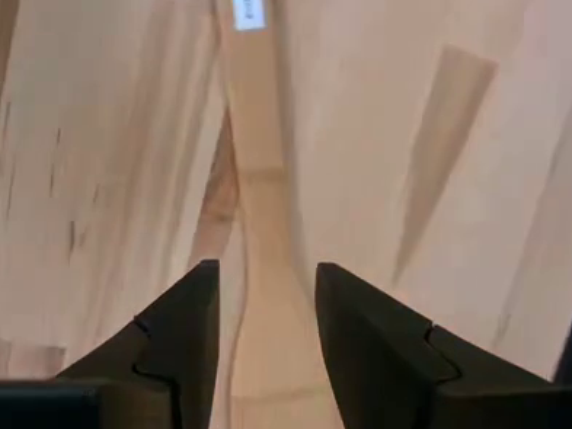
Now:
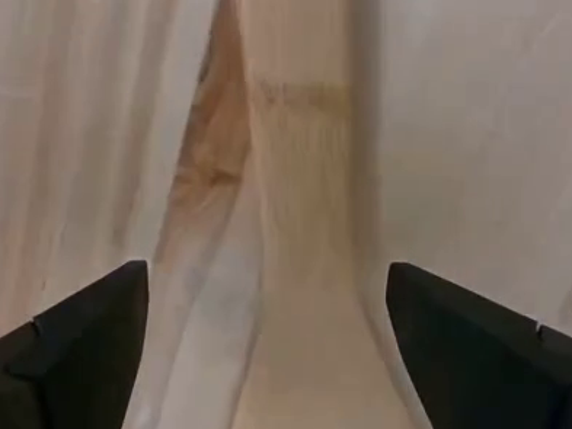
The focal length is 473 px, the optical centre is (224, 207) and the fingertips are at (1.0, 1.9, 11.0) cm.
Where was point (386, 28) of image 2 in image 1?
[300, 143]
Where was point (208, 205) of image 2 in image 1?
[216, 233]
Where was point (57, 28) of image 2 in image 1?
[138, 145]
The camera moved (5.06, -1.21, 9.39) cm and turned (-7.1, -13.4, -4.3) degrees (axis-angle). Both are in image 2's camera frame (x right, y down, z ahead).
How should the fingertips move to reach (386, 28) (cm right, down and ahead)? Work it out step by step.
Same point in image 1: (300, 143)
Lens distortion: small
Without the rotation = (300, 143) rotated by (7.1, 13.4, 4.3) degrees = (431, 86)
Shift in y = 86 − 28 = 58 px
Pixels from centre = 86 − 207 = -121 px
Depth = (focal length × move down − pixels from centre × move ahead) ÷ shift = (473 × (-1.21) − (-121) × 9.39) ÷ 58 = (-572.33 − (-1136.19)) ÷ 58 = 563.86 ÷ 58 = 9.7 cm
Right of the camera = (x − centre x) × depth ÷ focal length = (386 − 224) × 9.7 ÷ 473 = 3.3 cm
Down from the camera = (y − centre y) × depth ÷ focal length = (28 − 207) × 9.7 ÷ 473 = -3.7 cm
Offset = (right, down, depth) − fingertips = (3.3, -3.7, 9.7) − (1.0, 1.9, 11.0) = (2.3, -5.6, -1.3) cm
Would closing now pinch that exact spot? no
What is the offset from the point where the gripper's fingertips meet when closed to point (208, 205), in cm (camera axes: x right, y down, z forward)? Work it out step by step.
Same point in image 1: (216, 233)
Lens distortion: small
Without the rotation = (216, 233) rotated by (7.1, 13.4, 4.3) degrees = (329, 178)
Shift in x = 329 − 208 = 121 px
Pixels from centre = 329 − 224 = 105 px
Depth = (focal length × move right − pixels from centre × move ahead) ÷ shift = (473 × 5.06 − 105 × 9.39) ÷ 121 = (2393.38 − 985.95) ÷ 121 = 1407.43 ÷ 121 = 11.6 cm
Right of the camera = (x − centre x) × depth ÷ focal length = (208 − 224) × 11.6 ÷ 473 = -0.4 cm
Down from the camera = (y − centre y) × depth ÷ focal length = (205 − 207) × 11.6 ÷ 473 = 0.0 cm
Offset = (right, down, depth) − fingertips = (-0.4, 0.0, 11.6) − (1.0, 1.9, 11.0) = (-1.4, -1.9, 0.6) cm
Would closing now pinch that exact spot? maybe
